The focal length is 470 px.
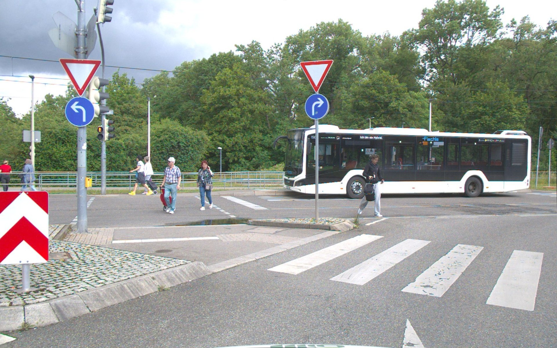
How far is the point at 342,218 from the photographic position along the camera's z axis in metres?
11.8

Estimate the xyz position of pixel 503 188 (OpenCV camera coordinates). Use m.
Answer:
(10.55, 0.78, 22.45)

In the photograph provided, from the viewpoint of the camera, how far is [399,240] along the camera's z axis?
9543 millimetres

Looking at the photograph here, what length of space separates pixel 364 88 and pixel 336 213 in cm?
3456

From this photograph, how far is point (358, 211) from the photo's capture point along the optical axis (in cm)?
1411

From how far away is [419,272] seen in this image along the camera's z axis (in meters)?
6.82

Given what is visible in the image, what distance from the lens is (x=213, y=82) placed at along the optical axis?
66197 millimetres

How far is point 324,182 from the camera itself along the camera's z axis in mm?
19963

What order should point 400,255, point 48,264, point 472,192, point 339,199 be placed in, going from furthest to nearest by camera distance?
point 472,192 → point 339,199 → point 400,255 → point 48,264

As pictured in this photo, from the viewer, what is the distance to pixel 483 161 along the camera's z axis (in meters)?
24.9

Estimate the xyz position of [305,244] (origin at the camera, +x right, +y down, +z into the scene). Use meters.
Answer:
(0.42, 1.33, 8.93)

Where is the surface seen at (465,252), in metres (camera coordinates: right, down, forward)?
(3.25, 1.38, 8.33)

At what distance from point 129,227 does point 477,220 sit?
911 centimetres

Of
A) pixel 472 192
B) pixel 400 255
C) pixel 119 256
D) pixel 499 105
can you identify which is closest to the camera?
pixel 119 256

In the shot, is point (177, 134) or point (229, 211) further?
point (177, 134)

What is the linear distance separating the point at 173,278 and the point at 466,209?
12.5 metres

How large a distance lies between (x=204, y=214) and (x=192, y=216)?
50cm

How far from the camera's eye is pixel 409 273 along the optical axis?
6715 mm

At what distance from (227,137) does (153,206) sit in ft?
152

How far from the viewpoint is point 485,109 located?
54315 millimetres

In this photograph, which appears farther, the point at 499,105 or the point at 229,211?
the point at 499,105

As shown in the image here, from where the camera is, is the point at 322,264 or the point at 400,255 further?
the point at 400,255

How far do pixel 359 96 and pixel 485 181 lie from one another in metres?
26.6
